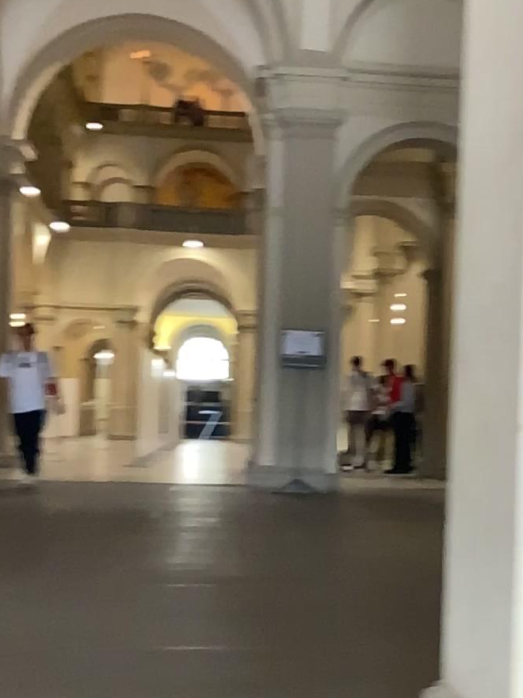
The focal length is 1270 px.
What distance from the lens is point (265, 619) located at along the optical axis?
15.5 feet

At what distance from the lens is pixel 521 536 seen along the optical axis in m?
1.90

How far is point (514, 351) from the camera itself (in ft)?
6.34

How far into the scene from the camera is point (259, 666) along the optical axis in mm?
3862

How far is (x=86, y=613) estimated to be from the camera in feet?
15.4

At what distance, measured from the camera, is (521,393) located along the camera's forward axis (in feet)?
6.29
